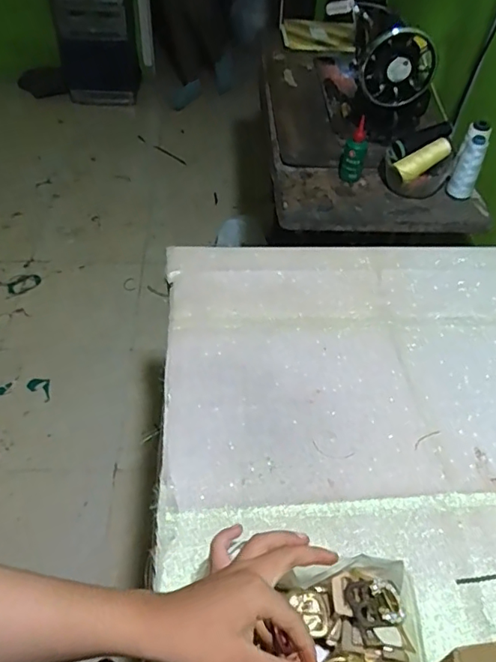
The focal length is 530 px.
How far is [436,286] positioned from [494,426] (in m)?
0.240

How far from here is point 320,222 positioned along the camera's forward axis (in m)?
0.920

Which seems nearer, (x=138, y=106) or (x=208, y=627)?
(x=208, y=627)

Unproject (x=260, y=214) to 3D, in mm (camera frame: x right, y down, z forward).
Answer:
(41, -390, 1755)

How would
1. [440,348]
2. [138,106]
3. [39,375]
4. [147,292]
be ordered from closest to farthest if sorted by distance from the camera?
[440,348], [39,375], [147,292], [138,106]

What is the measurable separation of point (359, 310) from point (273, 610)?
0.485 metres

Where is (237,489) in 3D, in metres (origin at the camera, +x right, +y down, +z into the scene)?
(-0.011, 0.177, 0.589)

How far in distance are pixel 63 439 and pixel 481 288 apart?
1123mm

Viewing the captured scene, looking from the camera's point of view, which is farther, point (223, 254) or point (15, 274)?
point (15, 274)

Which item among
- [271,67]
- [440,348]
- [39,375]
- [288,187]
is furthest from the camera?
[39,375]

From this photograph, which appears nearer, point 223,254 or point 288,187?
point 223,254

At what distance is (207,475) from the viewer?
0.596m

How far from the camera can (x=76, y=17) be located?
2240mm

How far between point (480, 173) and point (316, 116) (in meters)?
0.327

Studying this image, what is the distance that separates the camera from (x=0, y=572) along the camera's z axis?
1.167 ft

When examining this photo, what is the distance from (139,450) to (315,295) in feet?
2.715

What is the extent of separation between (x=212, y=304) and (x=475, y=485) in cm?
41.6

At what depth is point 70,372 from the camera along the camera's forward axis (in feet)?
5.188

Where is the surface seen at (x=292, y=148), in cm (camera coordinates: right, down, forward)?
(8.5, -35.0, 100.7)

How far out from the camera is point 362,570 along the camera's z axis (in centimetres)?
48.8

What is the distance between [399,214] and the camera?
0.935m

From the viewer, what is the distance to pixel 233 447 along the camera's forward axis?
625 mm

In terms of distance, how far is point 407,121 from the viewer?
1022 millimetres
